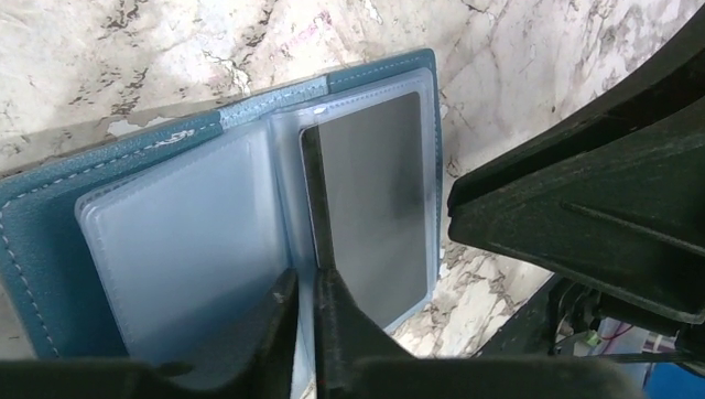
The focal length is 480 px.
closest between the spot at (x=236, y=28) and the spot at (x=7, y=170)	The spot at (x=7, y=170)
line length the spot at (x=236, y=28) to the spot at (x=57, y=67)	46 mm
range to the spot at (x=85, y=148)	105 mm
closer to camera (the spot at (x=340, y=108) vs the spot at (x=57, y=67))	The spot at (x=57, y=67)
straight-line distance the spot at (x=85, y=148) to the spot at (x=340, y=108)	70 mm
depth of the spot at (x=107, y=22)	104 mm
